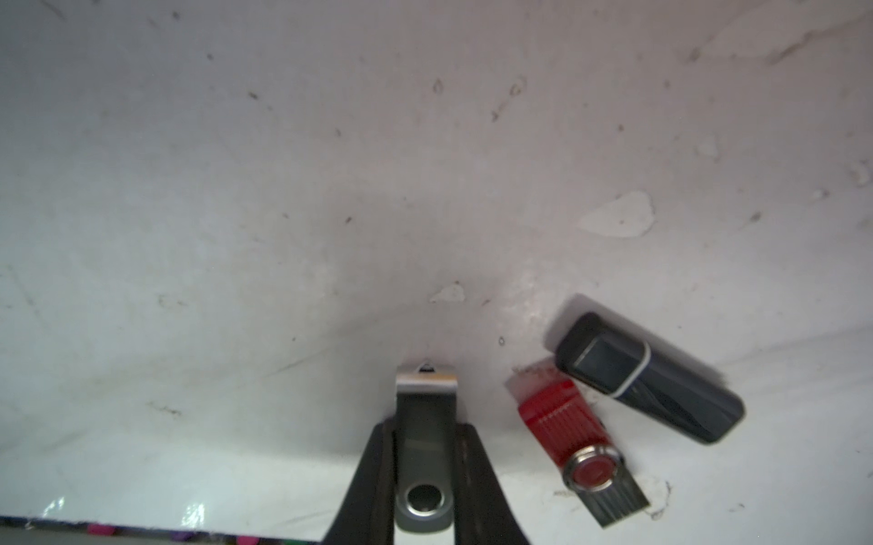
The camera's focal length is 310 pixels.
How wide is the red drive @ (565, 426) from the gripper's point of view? 17mm.
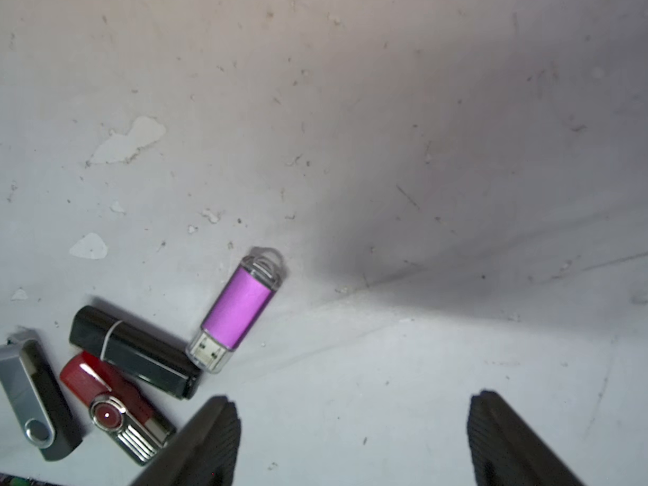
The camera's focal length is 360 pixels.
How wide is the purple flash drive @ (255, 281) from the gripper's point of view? 17mm.
